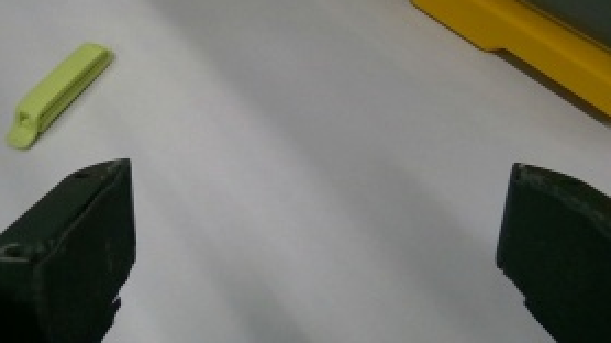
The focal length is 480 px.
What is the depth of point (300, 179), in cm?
20.2
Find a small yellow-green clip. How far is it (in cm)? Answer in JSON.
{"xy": [62, 86], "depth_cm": 22.5}
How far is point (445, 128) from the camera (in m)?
0.215
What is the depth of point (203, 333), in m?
0.165
